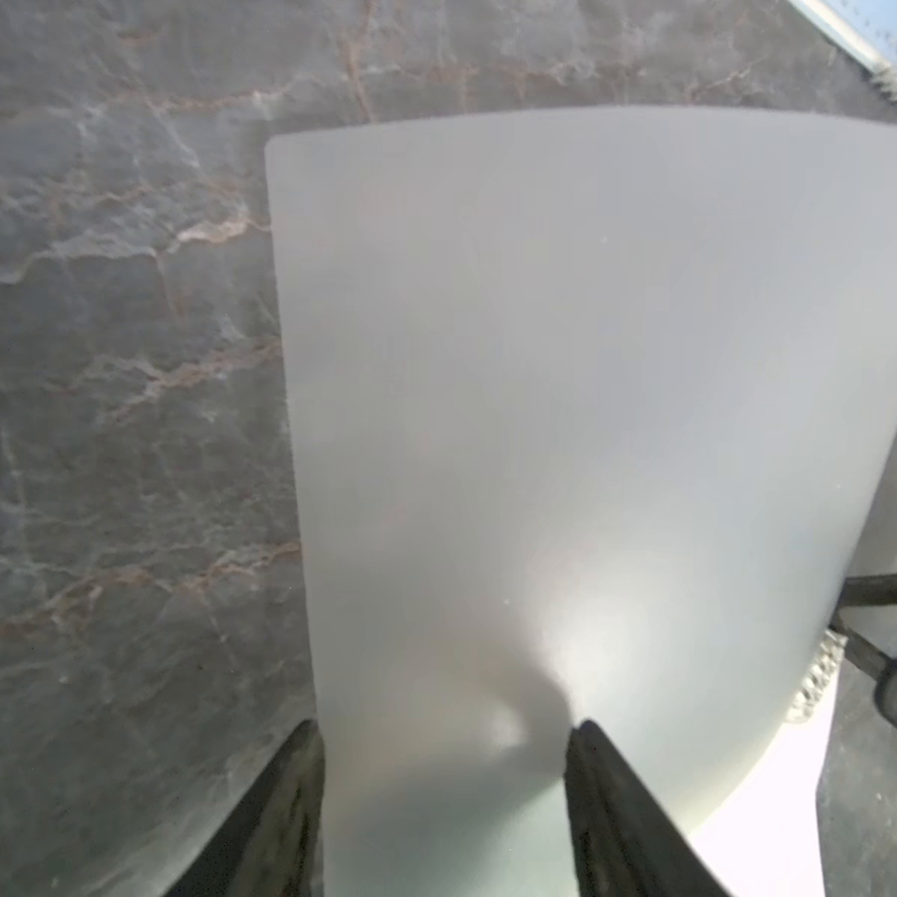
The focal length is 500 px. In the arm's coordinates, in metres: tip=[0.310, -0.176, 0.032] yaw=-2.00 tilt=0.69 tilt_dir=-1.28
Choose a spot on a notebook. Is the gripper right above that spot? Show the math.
Notebook: pixel (885, 32)
Spot straight below the gripper: (394, 683)
Gap right in the picture ~ 0.222 m
Gap up in the picture ~ 0.213 m
Picture right, in the arm's axes = (cos(yaw), sin(yaw)) = (cos(-2.00), sin(-2.00)) = (-0.416, -0.909)
Picture up, in the arm's axes = (-sin(yaw), cos(yaw)) = (0.909, -0.416)
Move = gap right * picture right + gap up * picture up = 0.222 * (-0.416, -0.909) + 0.213 * (0.909, -0.416) = (0.101, -0.290) m
Target = tip + move = (0.310, -0.176) + (0.101, -0.290) = (0.411, -0.466) m
Distance to move = sqrt(0.101**2 + (-0.290)**2) = 0.307 m
Lined up (within 0.02 m)? 0.307 >= 0.02, so no
